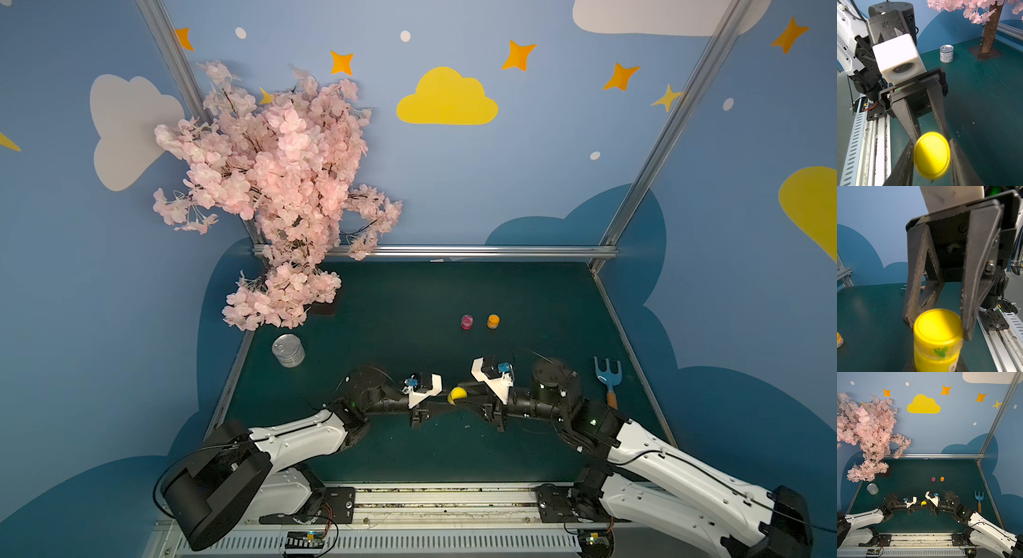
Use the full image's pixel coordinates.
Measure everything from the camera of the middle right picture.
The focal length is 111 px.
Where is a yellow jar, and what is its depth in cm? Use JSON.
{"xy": [934, 359], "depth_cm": 6.2}
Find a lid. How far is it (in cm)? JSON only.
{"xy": [937, 325], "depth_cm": 7.0}
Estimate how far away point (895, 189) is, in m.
0.475
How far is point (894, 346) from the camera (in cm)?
31.0
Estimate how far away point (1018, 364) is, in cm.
25.4
